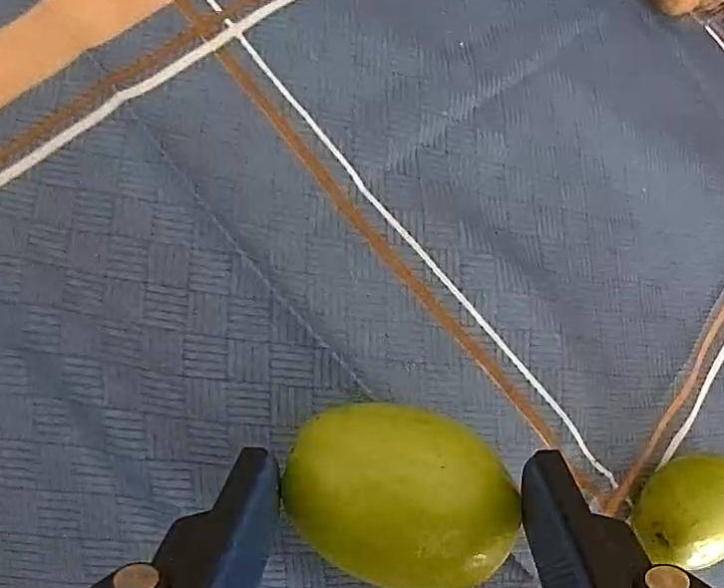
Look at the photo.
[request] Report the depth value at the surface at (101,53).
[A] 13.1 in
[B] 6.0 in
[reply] [B] 6.0 in
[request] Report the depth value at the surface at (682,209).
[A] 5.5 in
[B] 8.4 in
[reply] [B] 8.4 in
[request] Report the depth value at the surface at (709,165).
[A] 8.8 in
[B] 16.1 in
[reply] [A] 8.8 in
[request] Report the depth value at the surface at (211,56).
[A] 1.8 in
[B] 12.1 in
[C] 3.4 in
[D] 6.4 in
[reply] [D] 6.4 in
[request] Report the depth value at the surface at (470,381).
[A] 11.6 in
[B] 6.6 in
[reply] [B] 6.6 in
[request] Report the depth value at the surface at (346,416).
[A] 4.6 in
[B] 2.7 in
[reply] [A] 4.6 in
